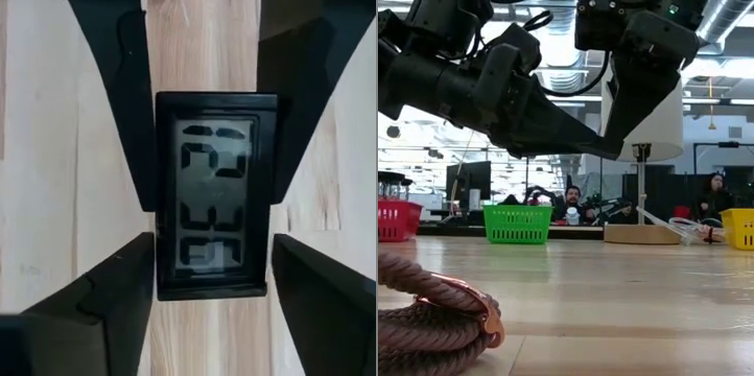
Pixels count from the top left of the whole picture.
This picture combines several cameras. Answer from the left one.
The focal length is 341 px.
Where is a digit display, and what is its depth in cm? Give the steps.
Position in the image: (215, 193)
Endpoints: (216, 93), (216, 298)
Size in the image = 298 - 93 = 205 px
Real size ≈ 6.0 cm
Distance = focal length · real size / size in the image = 341 · 6.0 / 205 = 10.0 cm
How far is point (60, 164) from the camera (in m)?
0.210
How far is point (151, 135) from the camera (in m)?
0.089
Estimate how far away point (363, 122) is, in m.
0.241
